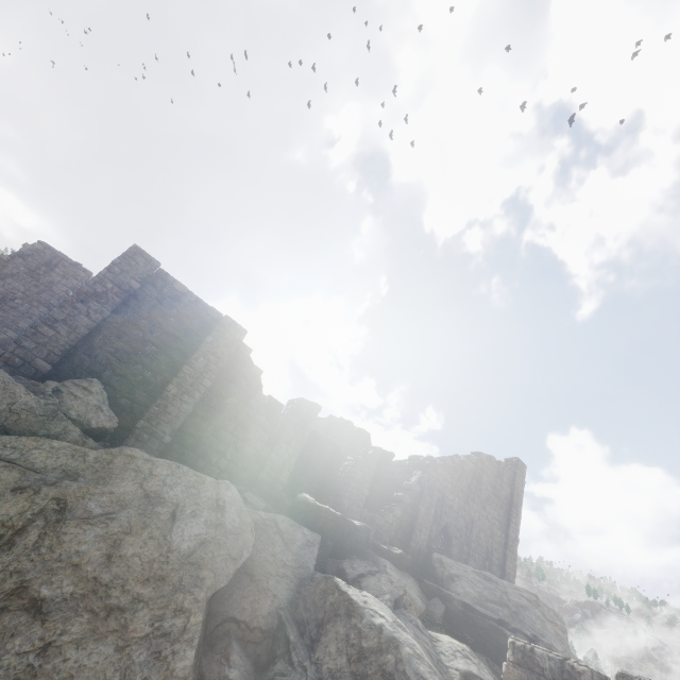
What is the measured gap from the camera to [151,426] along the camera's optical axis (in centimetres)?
1298

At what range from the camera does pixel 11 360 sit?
11.2 m

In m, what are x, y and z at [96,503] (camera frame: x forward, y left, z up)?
(8.02, 5.75, -3.84)

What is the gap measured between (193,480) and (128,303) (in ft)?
27.3

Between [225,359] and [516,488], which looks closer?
[225,359]

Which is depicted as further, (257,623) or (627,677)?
(257,623)

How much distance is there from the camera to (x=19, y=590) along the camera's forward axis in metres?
6.38

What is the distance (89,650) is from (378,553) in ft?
37.2

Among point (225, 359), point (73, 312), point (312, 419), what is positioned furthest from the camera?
point (312, 419)

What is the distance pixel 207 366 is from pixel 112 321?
398 cm

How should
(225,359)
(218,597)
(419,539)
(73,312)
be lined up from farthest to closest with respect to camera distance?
(419,539), (225,359), (73,312), (218,597)

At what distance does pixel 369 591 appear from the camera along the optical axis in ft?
34.7

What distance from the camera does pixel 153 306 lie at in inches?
570

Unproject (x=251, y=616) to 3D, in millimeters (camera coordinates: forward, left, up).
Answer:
(8547, 2230, -6958)

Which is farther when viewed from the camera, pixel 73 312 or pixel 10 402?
pixel 73 312

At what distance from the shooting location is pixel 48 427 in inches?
368

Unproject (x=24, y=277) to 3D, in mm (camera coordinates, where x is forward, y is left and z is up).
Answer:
(24906, 23077, 4553)

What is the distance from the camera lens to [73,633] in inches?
249

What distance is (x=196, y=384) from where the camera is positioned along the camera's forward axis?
14344 mm

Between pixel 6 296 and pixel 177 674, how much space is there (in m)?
28.3

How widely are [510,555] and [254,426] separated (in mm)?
21199

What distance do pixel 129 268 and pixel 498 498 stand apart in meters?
27.7

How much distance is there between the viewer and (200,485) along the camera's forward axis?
9.68 meters
